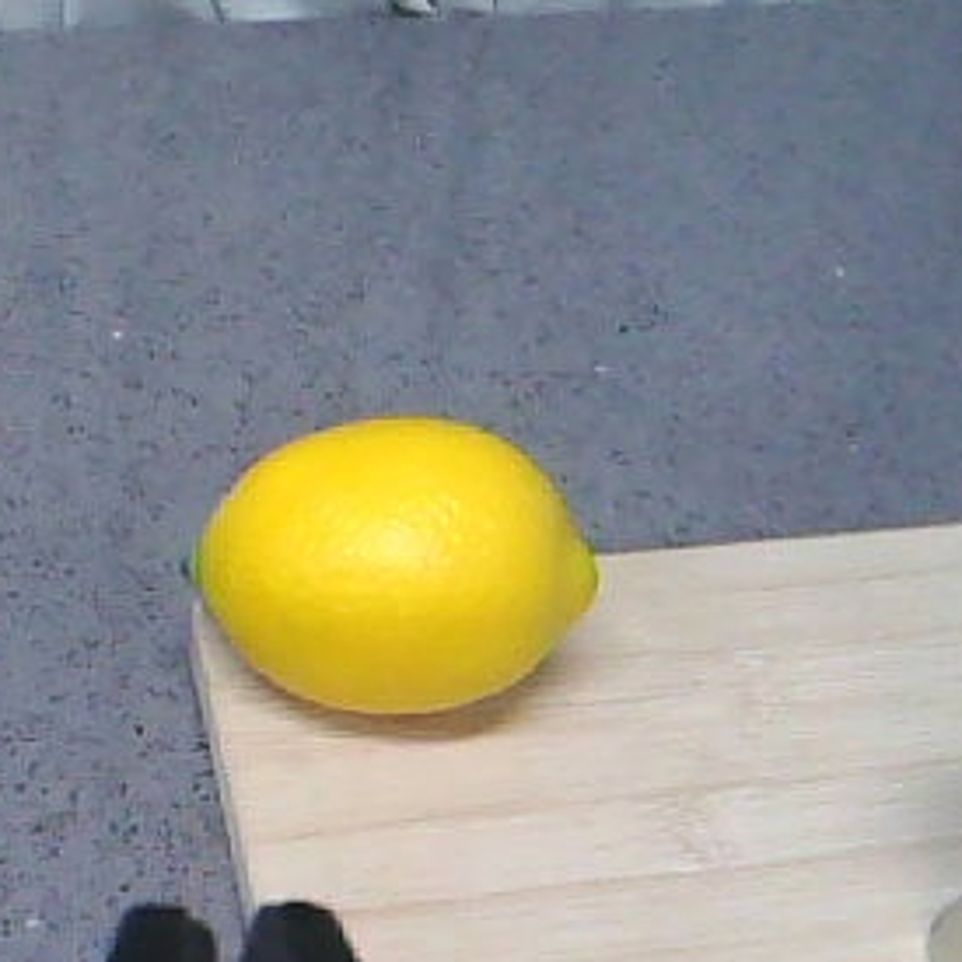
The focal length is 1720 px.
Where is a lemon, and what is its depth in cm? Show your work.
Location: (390, 568)
Edges: (277, 684), (517, 444)
Span in the image = sqrt((517 - 277)^2 + (684 - 444)^2) = 339 px
Actual span: about 7.5 cm
Distance from the camera = focal length * actual span / span in the image = 1720 * 7.5 / 339 = 38.1 cm
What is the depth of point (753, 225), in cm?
60.5
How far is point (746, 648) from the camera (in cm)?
43.0
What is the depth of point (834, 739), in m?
0.411
